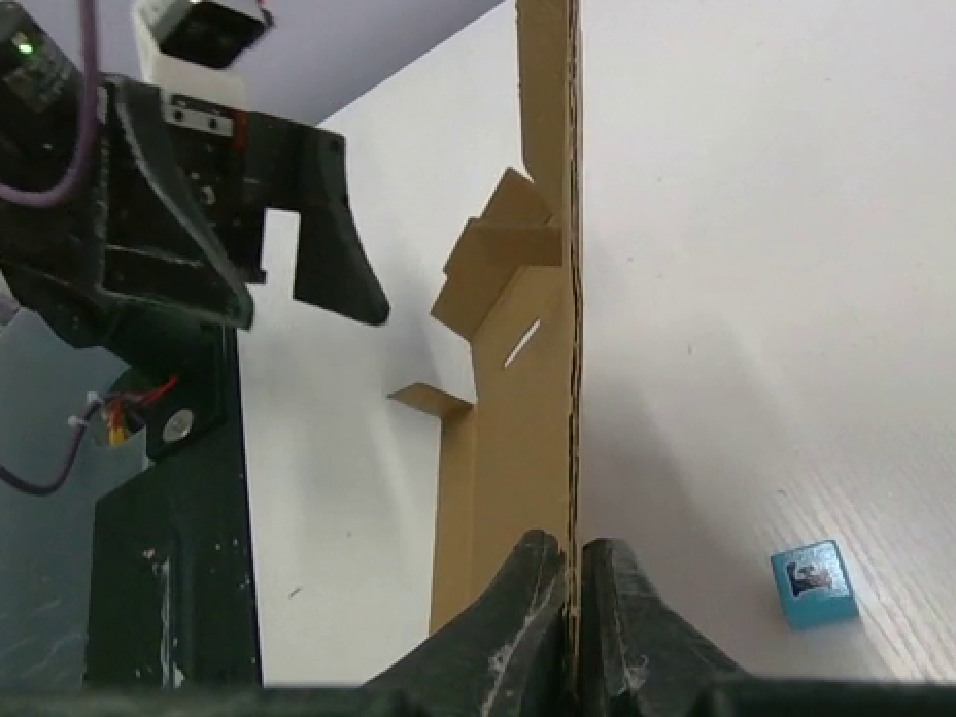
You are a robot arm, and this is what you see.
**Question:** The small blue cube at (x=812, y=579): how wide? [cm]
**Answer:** 2.8 cm

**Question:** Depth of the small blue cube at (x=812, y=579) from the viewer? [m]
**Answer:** 0.337 m

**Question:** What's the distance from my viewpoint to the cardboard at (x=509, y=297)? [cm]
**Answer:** 40.2 cm

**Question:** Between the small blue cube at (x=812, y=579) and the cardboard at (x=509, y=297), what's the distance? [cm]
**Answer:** 19.7 cm

